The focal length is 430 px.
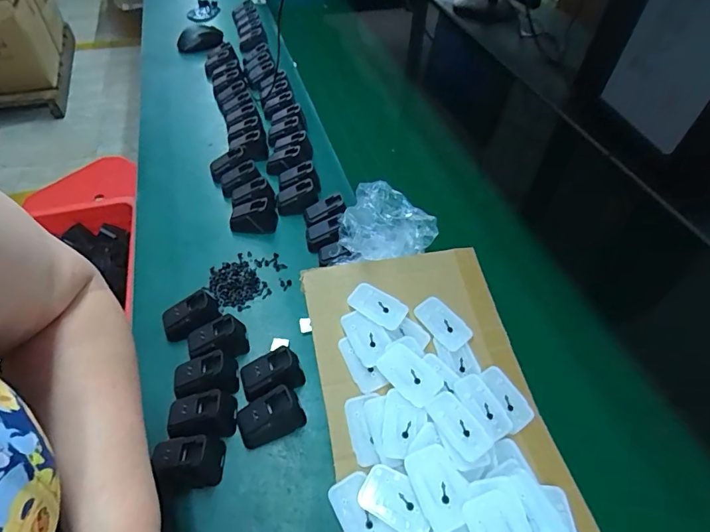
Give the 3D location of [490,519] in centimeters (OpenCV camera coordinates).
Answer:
(11.7, 22.0, 37.4)

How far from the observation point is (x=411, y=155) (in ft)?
5.949

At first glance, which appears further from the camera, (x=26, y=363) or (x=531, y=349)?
(x=531, y=349)

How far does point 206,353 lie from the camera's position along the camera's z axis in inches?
19.29

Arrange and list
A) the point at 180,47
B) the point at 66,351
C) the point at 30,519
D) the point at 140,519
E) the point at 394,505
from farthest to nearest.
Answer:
the point at 180,47 → the point at 394,505 → the point at 66,351 → the point at 140,519 → the point at 30,519

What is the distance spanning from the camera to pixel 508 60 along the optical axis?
105.2 centimetres

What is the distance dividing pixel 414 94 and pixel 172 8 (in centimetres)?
80.8

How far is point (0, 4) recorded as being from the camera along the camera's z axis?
1.791m

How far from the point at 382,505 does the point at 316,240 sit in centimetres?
35.3

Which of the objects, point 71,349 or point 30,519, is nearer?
point 30,519

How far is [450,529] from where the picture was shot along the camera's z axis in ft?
1.235

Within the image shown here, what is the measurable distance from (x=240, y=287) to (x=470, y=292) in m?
0.304

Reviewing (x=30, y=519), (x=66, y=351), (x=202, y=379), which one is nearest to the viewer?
(x=30, y=519)

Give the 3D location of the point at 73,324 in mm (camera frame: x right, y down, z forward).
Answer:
(-184, 38, 282)

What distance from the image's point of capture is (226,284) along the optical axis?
0.587m

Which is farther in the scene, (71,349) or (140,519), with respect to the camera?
(71,349)

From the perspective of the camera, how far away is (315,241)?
2.068ft

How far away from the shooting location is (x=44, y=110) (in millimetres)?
2078

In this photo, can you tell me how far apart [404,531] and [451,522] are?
0.044 meters

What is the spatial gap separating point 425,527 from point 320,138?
2.118ft

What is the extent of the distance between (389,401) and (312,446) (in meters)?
0.093

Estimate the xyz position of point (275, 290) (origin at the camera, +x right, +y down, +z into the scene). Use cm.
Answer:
(-10.8, 3.4, 58.7)

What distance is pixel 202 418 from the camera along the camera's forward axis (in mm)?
436
